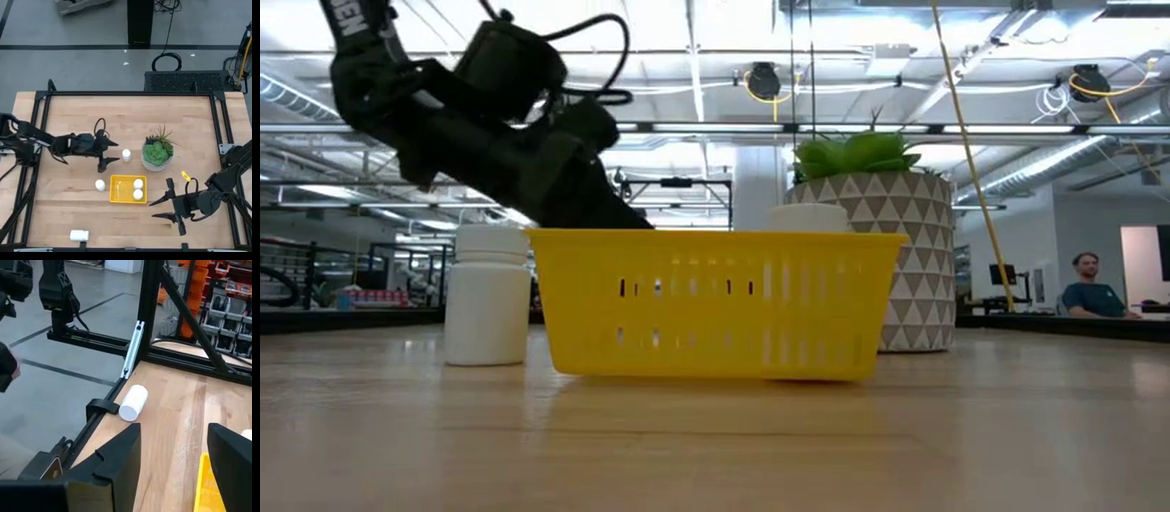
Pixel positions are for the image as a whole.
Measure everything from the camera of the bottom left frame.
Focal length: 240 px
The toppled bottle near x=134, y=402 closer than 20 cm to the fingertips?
No

